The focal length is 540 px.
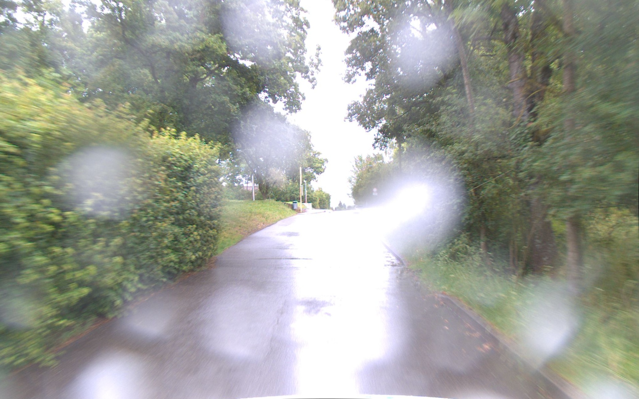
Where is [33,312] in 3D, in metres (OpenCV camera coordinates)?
(-2.51, 0.96, 4.63)

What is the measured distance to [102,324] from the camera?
20.9 feet

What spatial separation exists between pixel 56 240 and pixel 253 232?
16.4 meters

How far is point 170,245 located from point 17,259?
4.43 meters

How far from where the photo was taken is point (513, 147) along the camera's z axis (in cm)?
973

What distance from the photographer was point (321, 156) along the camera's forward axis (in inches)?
2497

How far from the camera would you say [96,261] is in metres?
5.71

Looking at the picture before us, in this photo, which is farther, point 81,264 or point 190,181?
point 190,181

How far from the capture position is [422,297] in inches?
322

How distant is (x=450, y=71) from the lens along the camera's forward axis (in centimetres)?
1378

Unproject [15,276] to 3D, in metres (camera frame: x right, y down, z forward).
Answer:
(-2.61, 0.64, 4.54)

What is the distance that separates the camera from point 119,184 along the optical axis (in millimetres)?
6759

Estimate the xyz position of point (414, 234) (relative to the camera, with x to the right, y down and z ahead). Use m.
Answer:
(2.81, 1.15, 16.72)

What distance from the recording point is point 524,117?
7.97 meters

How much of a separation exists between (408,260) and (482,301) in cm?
555

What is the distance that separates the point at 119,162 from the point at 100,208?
67cm

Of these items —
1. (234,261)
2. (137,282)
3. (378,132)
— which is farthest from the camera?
(378,132)

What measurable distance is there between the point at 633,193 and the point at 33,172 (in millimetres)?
5811

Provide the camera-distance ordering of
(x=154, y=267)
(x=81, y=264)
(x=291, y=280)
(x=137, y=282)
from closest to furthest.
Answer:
(x=81, y=264) → (x=137, y=282) → (x=154, y=267) → (x=291, y=280)

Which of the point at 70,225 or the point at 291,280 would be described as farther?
the point at 291,280

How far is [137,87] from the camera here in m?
15.6

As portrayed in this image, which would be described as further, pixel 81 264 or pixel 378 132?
pixel 378 132

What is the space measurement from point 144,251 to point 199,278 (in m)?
2.89
